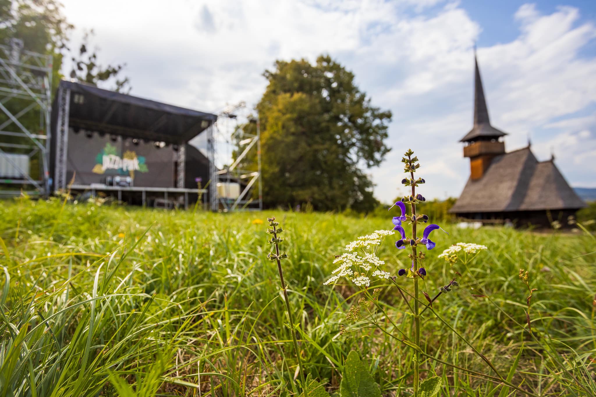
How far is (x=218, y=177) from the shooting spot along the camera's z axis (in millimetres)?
12969

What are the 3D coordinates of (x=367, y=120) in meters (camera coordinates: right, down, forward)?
(3.87, -4.33, 17.06)

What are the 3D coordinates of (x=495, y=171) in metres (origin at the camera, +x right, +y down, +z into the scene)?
(13.70, -1.86, 21.41)

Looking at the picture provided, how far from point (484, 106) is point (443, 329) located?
87.0ft

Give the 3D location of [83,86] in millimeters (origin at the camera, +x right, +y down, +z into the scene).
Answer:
(-6326, -3311, 9094)

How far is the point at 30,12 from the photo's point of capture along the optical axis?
16.6m

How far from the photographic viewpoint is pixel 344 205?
611 inches

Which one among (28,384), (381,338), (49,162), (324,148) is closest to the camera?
(28,384)

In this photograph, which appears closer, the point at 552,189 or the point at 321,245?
the point at 321,245

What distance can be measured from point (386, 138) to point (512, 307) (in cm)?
1662

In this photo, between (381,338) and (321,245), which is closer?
(381,338)

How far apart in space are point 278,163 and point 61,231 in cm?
1282

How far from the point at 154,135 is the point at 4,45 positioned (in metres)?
7.85

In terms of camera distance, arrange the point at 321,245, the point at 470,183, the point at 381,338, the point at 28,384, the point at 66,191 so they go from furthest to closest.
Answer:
the point at 470,183, the point at 66,191, the point at 321,245, the point at 381,338, the point at 28,384

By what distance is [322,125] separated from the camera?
622 inches

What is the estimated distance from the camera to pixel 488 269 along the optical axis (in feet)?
6.68

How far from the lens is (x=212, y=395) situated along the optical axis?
861 mm

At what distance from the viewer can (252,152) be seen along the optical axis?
608 inches

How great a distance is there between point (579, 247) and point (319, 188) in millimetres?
12120

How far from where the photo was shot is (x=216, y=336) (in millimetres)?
1188

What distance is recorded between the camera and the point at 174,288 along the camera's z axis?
1436 mm

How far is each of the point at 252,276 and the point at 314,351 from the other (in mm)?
522

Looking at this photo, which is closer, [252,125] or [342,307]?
[342,307]
